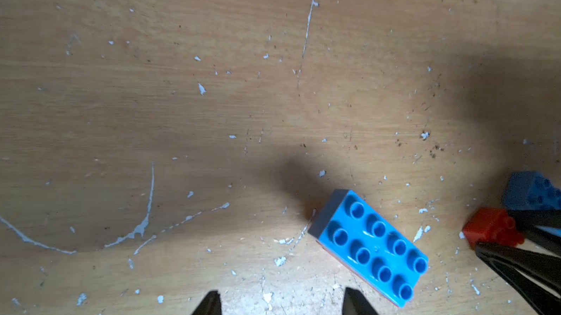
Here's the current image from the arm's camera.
Query: To center the gripper on the long light blue brick seen at (372, 246), go left or right?
Result: Right.
Query: How far laterally do the gripper fingers have to travel to be aligned with the small red-orange brick seen at (489, 231)? Give it in millimetres.
Result: 178 millimeters right.
Query: Along the line the hand is pointing, how far ahead of the fingertips does the long light blue brick seen at (372, 246) lie? Give it in millimetres.
Result: 51 millimeters.
Query: How much more must the gripper move forward for its fingers to be level with the small red-orange brick seen at (489, 231)? Give it in millimetres.
Result: 93 millimeters.
